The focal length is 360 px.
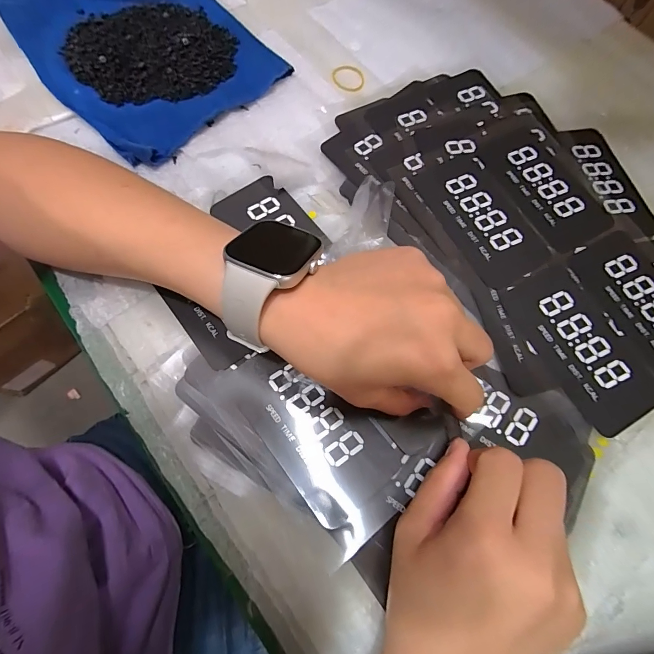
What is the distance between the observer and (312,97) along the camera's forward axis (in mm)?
314

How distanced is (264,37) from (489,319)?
32.2cm

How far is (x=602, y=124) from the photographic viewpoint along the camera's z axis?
12.35 inches

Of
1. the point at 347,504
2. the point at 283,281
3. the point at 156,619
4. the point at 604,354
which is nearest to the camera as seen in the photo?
the point at 283,281

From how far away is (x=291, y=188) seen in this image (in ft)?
0.940

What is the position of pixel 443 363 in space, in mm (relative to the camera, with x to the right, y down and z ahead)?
(51, 16, 158)

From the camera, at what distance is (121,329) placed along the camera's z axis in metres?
0.248

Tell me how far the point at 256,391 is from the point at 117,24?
1.166ft

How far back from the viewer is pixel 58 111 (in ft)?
0.969

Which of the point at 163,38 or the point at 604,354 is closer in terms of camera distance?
the point at 604,354

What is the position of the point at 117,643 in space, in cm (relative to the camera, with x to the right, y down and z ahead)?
(-16.4, 24.8, 28.4)

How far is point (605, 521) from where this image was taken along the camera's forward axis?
21.6 centimetres

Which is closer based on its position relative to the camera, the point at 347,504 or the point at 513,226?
the point at 347,504

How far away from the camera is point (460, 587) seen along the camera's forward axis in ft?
0.487

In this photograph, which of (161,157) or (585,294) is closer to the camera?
(585,294)

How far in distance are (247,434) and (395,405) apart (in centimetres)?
9.2

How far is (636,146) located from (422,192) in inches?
7.75

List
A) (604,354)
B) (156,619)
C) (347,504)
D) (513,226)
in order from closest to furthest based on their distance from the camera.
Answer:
1. (347,504)
2. (604,354)
3. (513,226)
4. (156,619)

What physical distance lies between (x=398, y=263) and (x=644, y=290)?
0.683ft

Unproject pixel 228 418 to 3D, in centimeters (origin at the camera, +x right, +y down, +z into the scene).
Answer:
(-6.1, 5.7, 22.5)

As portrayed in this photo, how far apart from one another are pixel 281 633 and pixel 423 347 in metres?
0.179

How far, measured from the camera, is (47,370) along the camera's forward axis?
38.78 inches

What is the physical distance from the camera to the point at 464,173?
0.288 m
